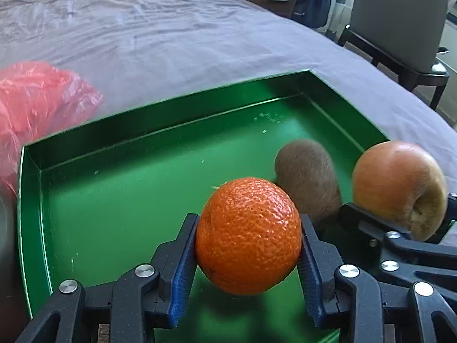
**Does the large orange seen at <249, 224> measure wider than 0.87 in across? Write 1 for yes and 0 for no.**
1

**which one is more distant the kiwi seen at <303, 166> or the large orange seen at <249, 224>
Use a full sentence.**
Depth comparison of the kiwi seen at <303, 166> and the large orange seen at <249, 224>: the farther is the kiwi.

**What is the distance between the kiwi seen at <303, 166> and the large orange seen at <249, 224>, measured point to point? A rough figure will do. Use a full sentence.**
Going straight from the kiwi seen at <303, 166> to the large orange seen at <249, 224> covers 4 in.

